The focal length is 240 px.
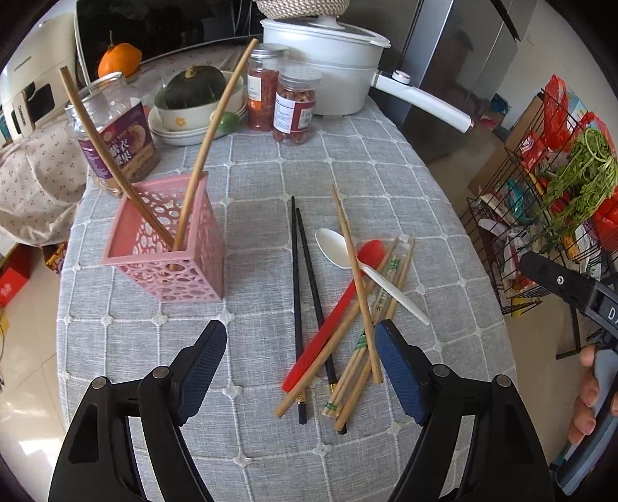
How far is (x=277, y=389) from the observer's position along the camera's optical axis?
7.59 inches

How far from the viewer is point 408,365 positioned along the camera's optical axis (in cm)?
7.6

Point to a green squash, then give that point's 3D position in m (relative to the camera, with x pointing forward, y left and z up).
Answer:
(192, 93), at (0.255, 0.160, 0.245)

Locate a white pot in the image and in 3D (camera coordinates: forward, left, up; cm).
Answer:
(324,57), at (26.9, -3.5, 31.9)

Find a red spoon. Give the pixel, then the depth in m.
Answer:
(336, 309), 0.231 m

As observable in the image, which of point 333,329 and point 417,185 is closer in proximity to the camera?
point 333,329

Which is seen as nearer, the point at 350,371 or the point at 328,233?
the point at 350,371

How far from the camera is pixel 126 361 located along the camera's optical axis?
0.178m

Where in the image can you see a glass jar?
[116, 131]

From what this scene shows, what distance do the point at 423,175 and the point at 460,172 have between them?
3.049 ft

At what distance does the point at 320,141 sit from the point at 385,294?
266mm

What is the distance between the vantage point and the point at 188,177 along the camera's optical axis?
0.164 m

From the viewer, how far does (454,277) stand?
10.57 inches

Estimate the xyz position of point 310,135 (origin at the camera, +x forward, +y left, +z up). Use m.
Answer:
(0.361, -0.015, 0.212)

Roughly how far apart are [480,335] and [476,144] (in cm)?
180.6

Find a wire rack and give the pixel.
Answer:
(548, 216)

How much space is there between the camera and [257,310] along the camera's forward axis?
22.6 centimetres

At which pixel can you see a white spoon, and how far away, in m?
[340, 247], 0.267 m

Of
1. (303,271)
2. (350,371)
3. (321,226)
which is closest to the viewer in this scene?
(350,371)

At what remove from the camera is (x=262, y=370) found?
200 millimetres

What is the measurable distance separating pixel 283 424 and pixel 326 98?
46.8 cm

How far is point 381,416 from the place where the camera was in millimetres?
185

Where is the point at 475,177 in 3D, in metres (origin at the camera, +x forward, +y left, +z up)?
(0.863, -0.834, 0.400)
